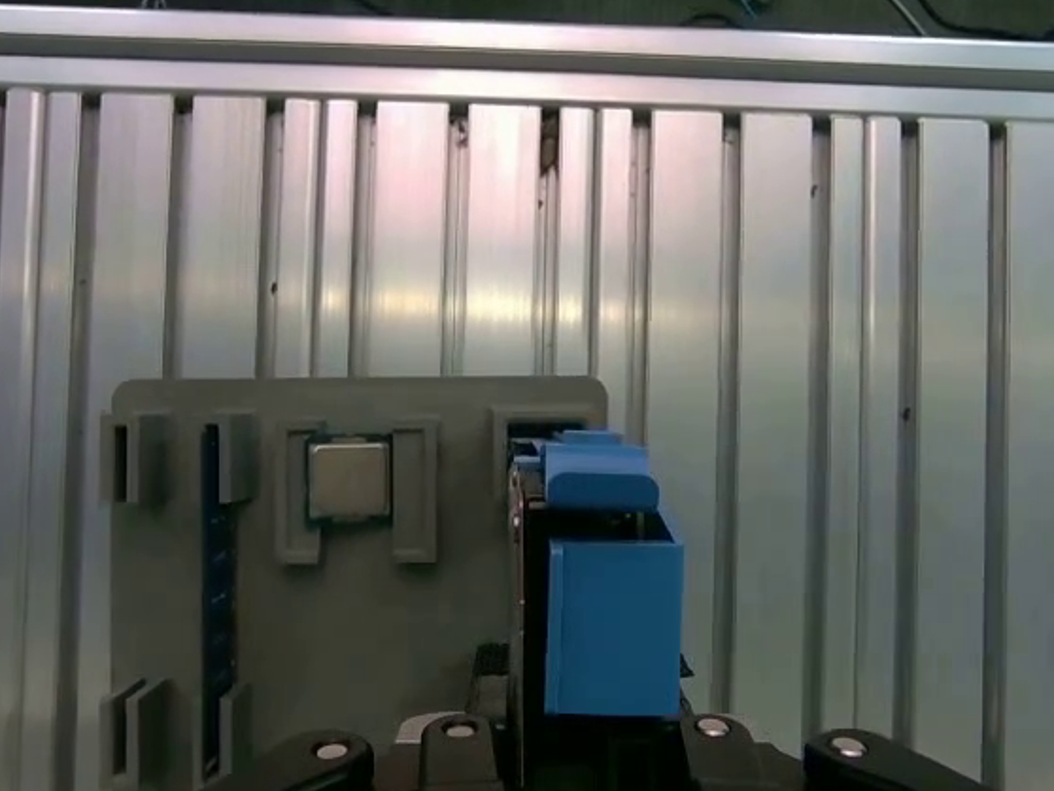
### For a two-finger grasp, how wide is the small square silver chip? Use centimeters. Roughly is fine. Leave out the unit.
3

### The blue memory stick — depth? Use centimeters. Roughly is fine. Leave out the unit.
29

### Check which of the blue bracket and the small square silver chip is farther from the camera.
small square silver chip

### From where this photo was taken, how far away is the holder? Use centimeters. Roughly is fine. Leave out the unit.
31

